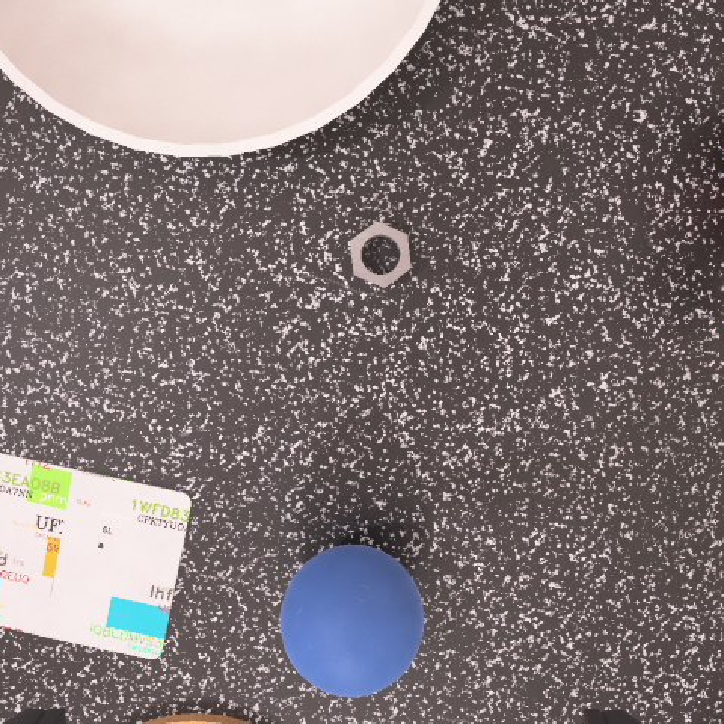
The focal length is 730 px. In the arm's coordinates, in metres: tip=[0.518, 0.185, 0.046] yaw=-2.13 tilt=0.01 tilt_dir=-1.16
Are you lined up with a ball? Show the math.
Ball: pixel (352, 620)
Where the gripper would land: (353, 497)
Error right in the image ≈ 0.001 m
Error up in the image ≈ -0.021 m
Image right, in the arm's axes = (cos(yaw), sin(yaw)) = (cos(-2.13), sin(-2.13)) = (-0.531, -0.848)
Image up, in the arm's axes = (-sin(yaw), cos(yaw)) = (0.848, -0.531)
Move = error right · image right + error up · image up = 0.001 · (-0.531, -0.848) + (-0.021) · (0.848, -0.531) = (-0.018, 0.010) m
New position = tip + move = (0.518, 0.185) + (-0.018, 0.010) = (0.500, 0.195) m
Length of the move = √((-0.018)² + 0.010²) = 0.021 m
Lined up (within 0.02 m)? 0.021 ≥ 0.02, so no
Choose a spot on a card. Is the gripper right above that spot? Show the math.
Card: pixel (36, 546)
Where the gripper would land: (353, 497)
Error right in the image ≈ -0.096 m
Error up in the image ≈ -0.014 m
Image right, in the arm's axes = (cos(yaw), sin(yaw)) = (cos(-2.13), sin(-2.13)) = (-0.531, -0.848)
Image up, in the arm's axes = (-sin(yaw), cos(yaw)) = (0.848, -0.531)
Move = error right · image right + error up · image up = -0.096 · (-0.531, -0.848) + (-0.014) · (0.848, -0.531) = (0.039, 0.089) m
New position = tip + move = (0.518, 0.185) + (0.039, 0.089) = (0.557, 0.274) m
Length of the move = √(0.039² + 0.089²) = 0.097 m
Lined up (within 0.02 m)? 0.097 ≥ 0.02, so no
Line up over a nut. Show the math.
Nut: pixel (386, 233)
Where the gripper would land: (353, 497)
Error right in the image ≈ 0.011 m
Error up in the image ≈ 0.077 m
Image right, in the arm's axes = (cos(yaw), sin(yaw)) = (cos(-2.13), sin(-2.13)) = (-0.531, -0.848)
Image up, in the arm's axes = (-sin(yaw), cos(yaw)) = (0.848, -0.531)
Move = error right · image right + error up · image up = 0.011 · (-0.531, -0.848) + 0.077 · (0.848, -0.531) = (0.059, -0.050) m
New position = tip + move = (0.518, 0.185) + (0.059, -0.050) = (0.577, 0.135) m
Length of the move = √(0.059² + (-0.050)²) = 0.077 m
Already lined up (within 0.02 m)? 0.077 ≥ 0.02, so no
